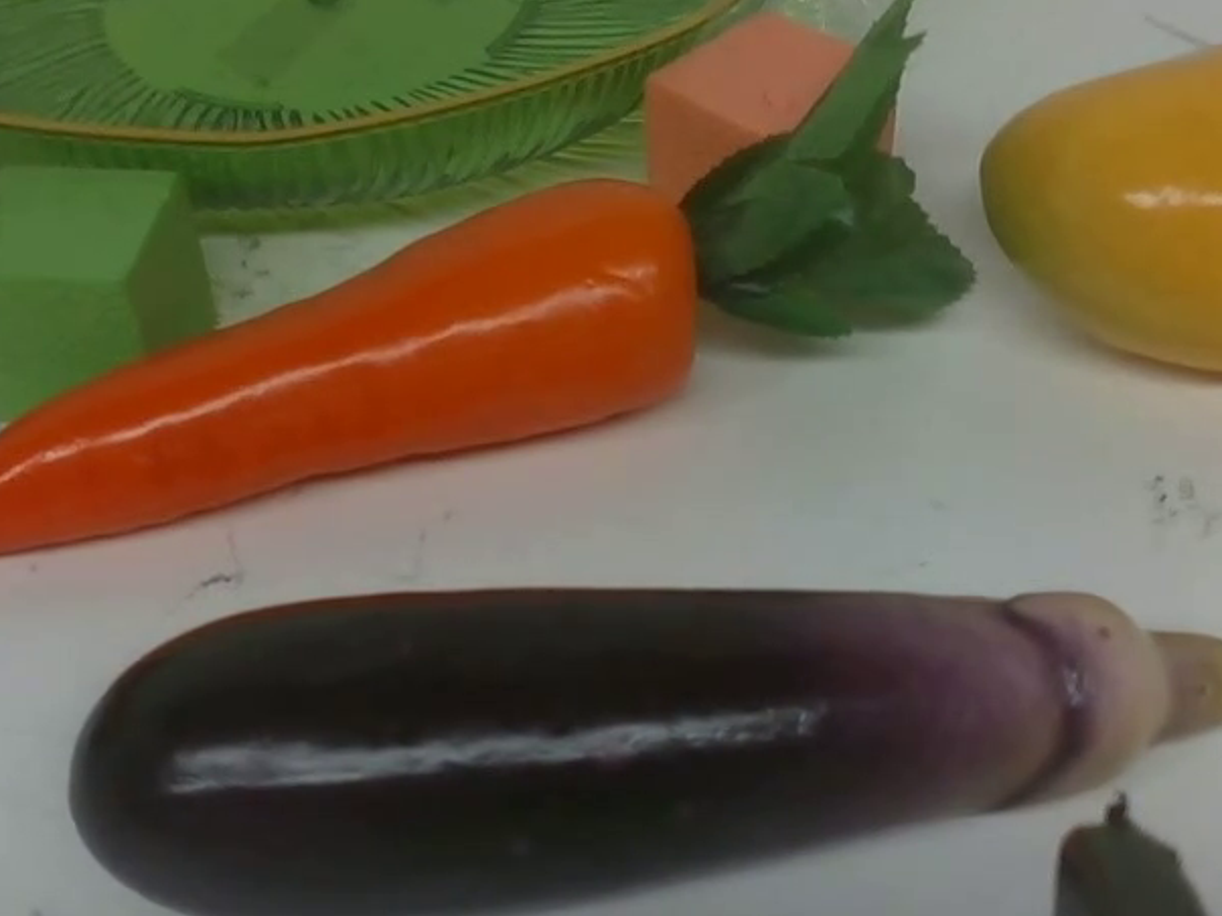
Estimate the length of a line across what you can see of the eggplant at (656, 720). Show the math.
Physical size ~ 4.0 cm
Endpoints: (649, 590), (666, 881)
Size in the image = sqrt((666 - 649)**2 + (881 - 590)**2) = 291 px
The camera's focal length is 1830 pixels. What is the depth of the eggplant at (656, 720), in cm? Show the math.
Distance from the camera = focal length * physical size / size in the image = 1830 * 4.0 / 291 = 25.2 cm
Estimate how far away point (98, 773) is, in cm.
24.4
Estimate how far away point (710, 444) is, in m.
0.328
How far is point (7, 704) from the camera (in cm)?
29.3
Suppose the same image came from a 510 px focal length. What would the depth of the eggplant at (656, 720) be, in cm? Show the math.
Distance from the camera = focal length * physical size / size in the image = 510 * 4.0 / 291 = 7.0 cm
